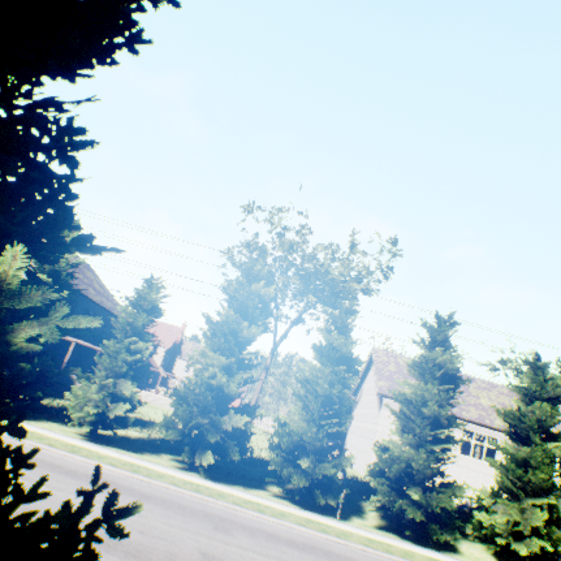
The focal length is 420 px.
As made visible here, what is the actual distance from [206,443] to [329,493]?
6.53 m

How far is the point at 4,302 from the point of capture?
6.66 ft

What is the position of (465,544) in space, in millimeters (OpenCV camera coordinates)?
(9292, 13360, 20907)

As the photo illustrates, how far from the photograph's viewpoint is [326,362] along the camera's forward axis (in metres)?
21.8

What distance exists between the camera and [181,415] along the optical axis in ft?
65.0

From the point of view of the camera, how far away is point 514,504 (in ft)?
66.6

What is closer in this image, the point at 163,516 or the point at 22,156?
the point at 22,156

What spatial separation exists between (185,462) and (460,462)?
20.5m

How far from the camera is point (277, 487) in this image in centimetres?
2310

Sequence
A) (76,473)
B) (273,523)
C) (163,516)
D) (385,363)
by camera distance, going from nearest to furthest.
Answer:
1. (163,516)
2. (76,473)
3. (273,523)
4. (385,363)

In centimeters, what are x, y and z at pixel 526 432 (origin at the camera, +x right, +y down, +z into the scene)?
(1280, 799, 2171)

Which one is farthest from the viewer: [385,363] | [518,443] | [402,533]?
[385,363]

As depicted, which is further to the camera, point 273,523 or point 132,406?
point 132,406

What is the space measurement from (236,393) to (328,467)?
18.7 feet

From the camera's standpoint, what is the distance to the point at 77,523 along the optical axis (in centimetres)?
282

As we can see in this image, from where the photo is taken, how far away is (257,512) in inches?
641

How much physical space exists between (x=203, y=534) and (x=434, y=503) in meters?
12.0

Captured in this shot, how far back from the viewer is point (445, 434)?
20771 millimetres

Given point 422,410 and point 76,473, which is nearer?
point 76,473

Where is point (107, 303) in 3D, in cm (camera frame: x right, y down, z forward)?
(-1722, 244, 4121)

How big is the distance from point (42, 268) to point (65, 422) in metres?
8.62

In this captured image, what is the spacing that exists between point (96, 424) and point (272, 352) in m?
23.1

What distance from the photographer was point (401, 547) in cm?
1783
